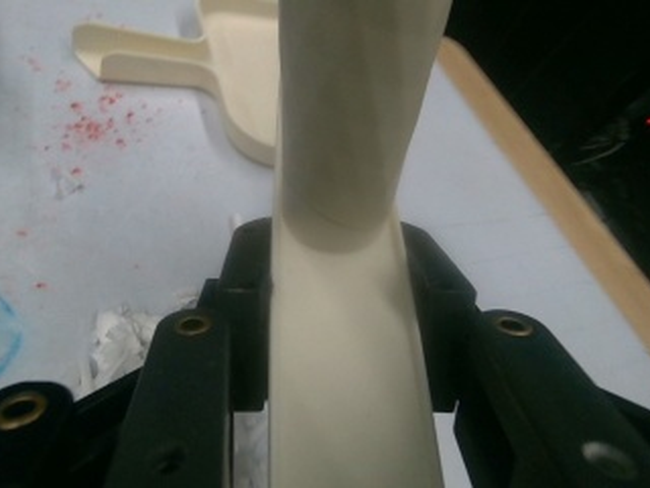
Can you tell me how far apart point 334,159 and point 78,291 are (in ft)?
0.509

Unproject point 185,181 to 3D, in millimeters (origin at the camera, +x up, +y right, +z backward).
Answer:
(35, -78, -243)

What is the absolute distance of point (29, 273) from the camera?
18.2 cm

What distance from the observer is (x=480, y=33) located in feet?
3.904

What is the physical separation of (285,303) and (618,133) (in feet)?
5.887

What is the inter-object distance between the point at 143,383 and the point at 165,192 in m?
0.191

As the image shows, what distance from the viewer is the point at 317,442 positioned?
2.79 inches

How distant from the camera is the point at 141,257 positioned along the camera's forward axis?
8.17 inches

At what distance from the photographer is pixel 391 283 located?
0.299ft

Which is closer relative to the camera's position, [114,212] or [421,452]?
[421,452]

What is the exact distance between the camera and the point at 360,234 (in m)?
0.098

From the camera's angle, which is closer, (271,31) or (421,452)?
(421,452)

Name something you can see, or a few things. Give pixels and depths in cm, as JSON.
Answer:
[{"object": "cream handle", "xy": [350, 153], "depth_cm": 8.3}, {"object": "scraps", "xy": [114, 338], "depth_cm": 18.0}]

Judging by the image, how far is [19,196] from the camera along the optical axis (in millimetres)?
200

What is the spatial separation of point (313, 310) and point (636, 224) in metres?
1.805

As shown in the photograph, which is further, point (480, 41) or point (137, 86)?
point (480, 41)

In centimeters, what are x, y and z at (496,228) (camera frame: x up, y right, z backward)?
(1.1, 12.3, -32.8)

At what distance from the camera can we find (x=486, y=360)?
0.071 m
